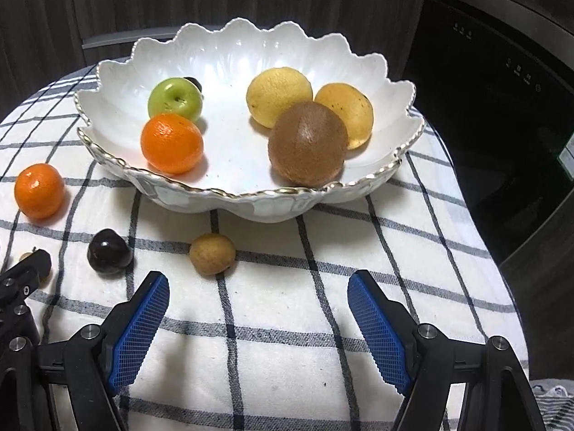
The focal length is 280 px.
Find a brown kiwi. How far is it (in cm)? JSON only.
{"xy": [308, 138], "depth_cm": 17.8}
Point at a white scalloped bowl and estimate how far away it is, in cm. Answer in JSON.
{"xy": [234, 177], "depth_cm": 21.4}
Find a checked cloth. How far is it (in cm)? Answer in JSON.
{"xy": [259, 379], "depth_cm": 12.7}
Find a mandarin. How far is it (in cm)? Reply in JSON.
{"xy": [171, 142], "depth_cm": 18.5}
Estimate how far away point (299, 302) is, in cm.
15.9
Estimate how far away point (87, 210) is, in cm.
19.3
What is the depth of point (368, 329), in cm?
9.2
